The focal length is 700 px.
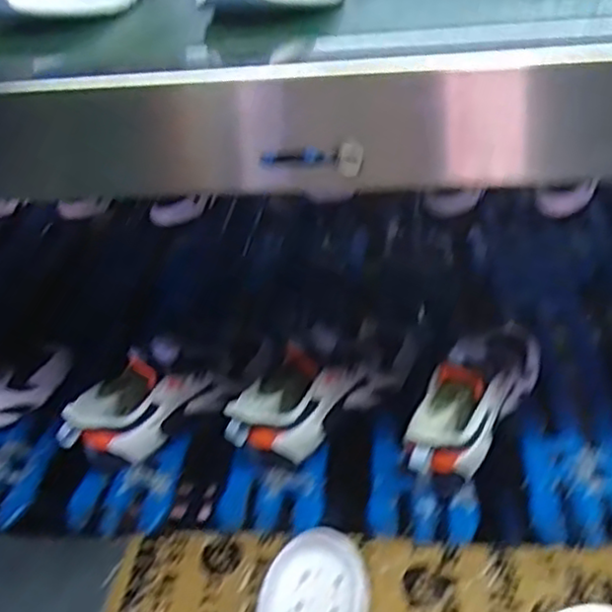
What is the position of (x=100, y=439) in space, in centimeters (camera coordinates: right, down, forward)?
(-19.1, 12.3, 67.1)

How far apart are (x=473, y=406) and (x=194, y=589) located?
0.891 ft

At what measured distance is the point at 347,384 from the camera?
26.55 inches

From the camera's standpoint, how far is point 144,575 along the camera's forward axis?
580 mm

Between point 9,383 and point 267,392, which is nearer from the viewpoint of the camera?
point 267,392

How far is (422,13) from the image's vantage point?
1.452ft

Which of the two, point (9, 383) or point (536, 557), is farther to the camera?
point (9, 383)

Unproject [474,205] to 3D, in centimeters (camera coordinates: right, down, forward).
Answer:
(23.8, -14.2, 97.3)

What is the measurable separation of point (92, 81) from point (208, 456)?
0.634 m

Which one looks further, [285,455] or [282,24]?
[285,455]

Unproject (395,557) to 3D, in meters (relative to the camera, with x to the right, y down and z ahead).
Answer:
(0.070, 0.193, 0.560)

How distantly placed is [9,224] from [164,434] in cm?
53.2

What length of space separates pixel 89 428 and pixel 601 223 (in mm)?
674

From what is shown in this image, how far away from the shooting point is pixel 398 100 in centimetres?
74.4

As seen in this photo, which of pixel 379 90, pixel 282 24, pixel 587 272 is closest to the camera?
pixel 282 24

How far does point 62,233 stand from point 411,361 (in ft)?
1.951

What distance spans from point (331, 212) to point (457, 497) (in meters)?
0.497

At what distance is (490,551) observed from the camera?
0.555m

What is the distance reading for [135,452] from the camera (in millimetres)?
676

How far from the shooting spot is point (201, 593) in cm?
56.4

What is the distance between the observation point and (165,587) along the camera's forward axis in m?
0.572

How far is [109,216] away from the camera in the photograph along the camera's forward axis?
1.078 meters

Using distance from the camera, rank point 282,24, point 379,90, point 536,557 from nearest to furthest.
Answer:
point 282,24 → point 536,557 → point 379,90
